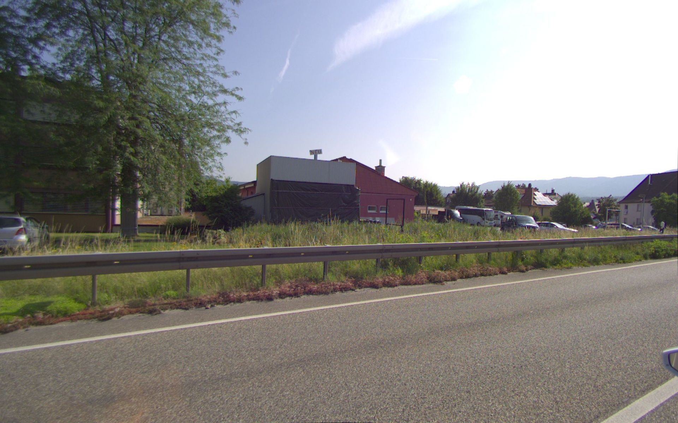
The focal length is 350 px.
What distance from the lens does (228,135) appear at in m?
21.9

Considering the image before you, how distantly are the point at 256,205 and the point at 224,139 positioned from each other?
16.2ft

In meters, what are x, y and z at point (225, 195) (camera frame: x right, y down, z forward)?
(-8.03, -1.27, 24.13)

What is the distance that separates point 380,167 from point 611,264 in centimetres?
2568

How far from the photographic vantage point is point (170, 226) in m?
26.3

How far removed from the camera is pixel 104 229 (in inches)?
1013

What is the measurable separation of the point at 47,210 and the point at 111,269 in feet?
84.9

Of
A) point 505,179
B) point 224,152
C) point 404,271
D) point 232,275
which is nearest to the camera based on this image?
point 232,275

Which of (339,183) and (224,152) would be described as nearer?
(224,152)

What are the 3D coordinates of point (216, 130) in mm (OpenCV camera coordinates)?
(-7018, -4523, 19596)

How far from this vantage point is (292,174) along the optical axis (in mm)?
23148

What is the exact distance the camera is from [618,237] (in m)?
13.7

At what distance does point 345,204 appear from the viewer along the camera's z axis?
972 inches

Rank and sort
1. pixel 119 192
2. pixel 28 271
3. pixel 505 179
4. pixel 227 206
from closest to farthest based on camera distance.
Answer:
1. pixel 28 271
2. pixel 119 192
3. pixel 227 206
4. pixel 505 179

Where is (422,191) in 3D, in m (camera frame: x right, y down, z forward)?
(14.07, -3.71, 60.27)

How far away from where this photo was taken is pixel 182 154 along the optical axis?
20553mm

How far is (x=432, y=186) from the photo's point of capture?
6787 centimetres

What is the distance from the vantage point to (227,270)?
6893mm

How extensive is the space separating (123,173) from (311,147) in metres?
11.1

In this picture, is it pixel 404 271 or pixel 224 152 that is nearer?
pixel 404 271

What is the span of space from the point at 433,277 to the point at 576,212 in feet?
249

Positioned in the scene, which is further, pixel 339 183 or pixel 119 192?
pixel 339 183

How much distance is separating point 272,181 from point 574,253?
1680cm
